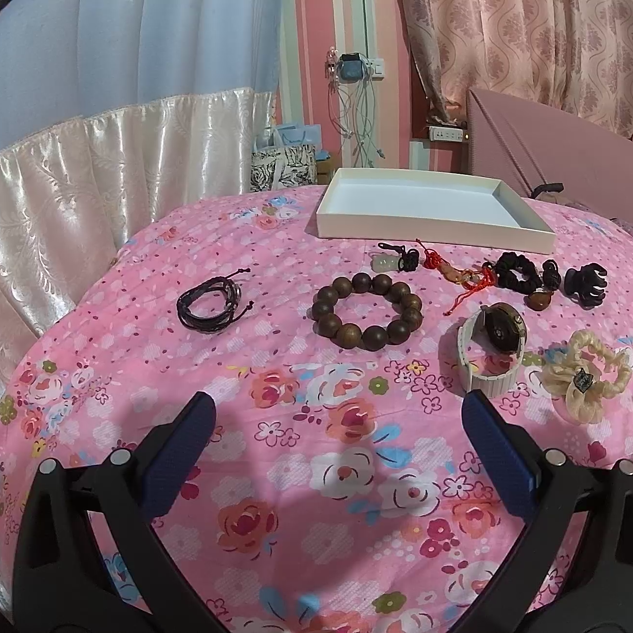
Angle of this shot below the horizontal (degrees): 41
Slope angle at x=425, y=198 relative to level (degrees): 2
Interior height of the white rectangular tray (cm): 3.0
